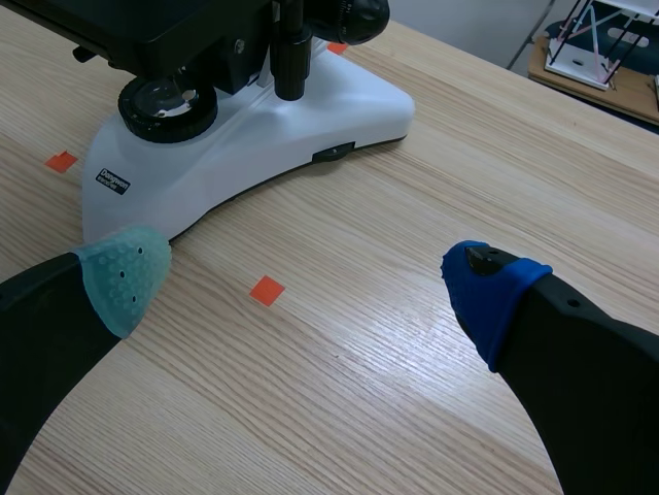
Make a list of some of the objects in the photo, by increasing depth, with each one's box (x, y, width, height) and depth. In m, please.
- orange tape square: [250, 276, 35, 30], 0.306 m
- orange tape square: [45, 151, 32, 22], 0.342 m
- white metal rack: [546, 0, 113, 90], 1.015 m

